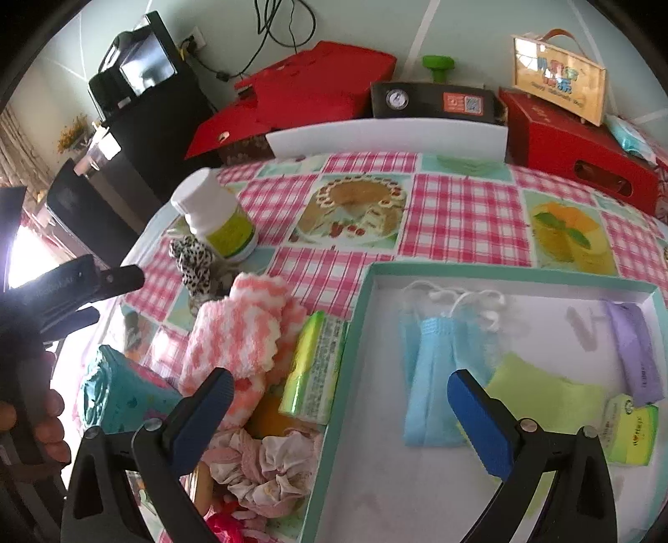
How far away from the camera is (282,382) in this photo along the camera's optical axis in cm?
17.7

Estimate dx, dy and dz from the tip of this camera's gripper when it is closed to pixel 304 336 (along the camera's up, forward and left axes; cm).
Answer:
(1.1, 2.0, 2.1)

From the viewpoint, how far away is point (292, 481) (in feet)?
0.41

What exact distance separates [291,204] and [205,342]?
19.7cm

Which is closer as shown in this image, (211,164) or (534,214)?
(534,214)

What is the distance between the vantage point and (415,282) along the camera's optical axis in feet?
0.58

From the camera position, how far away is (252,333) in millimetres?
159

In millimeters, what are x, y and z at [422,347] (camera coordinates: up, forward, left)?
(-32, 145, -50)

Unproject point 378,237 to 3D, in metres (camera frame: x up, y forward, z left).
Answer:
(0.052, 0.229, -0.037)

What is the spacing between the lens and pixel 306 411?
0.12 metres

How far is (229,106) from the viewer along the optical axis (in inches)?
20.41

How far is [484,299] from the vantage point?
0.17 m

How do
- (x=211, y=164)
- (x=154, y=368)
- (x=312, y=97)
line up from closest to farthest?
(x=154, y=368) < (x=312, y=97) < (x=211, y=164)

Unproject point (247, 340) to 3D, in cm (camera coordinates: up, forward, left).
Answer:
(-3.0, 15.8, 5.9)

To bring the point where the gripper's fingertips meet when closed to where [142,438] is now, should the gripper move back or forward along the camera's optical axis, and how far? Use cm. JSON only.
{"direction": "back", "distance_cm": 7.7}

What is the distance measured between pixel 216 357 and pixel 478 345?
17.1cm

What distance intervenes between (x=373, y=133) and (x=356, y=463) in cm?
39.7

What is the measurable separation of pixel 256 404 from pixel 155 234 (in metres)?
0.39

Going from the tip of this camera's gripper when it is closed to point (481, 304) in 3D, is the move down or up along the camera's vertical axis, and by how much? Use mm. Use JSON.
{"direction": "up", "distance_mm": 29}

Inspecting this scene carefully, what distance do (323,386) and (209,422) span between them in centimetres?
6.8

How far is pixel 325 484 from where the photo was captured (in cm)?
11.8

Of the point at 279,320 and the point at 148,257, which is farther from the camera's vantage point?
the point at 148,257

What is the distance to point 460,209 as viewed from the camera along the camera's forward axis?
222mm

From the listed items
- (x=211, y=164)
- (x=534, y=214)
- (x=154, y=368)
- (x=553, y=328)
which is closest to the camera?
(x=553, y=328)

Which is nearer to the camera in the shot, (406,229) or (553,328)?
(553,328)

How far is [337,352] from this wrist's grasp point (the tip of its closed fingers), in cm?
1.5

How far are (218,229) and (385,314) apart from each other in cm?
17.1
